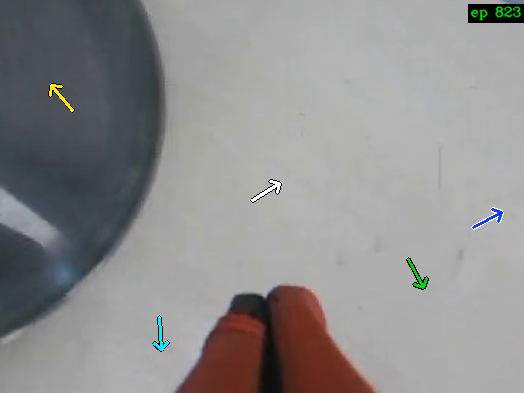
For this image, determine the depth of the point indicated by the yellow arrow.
31.7 cm
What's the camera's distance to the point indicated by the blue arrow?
40.3 cm
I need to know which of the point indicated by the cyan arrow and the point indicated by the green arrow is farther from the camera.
the point indicated by the green arrow
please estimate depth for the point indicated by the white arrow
35.4 cm
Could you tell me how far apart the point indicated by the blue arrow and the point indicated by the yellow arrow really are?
28.3 cm
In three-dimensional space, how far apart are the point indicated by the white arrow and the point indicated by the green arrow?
10.9 cm
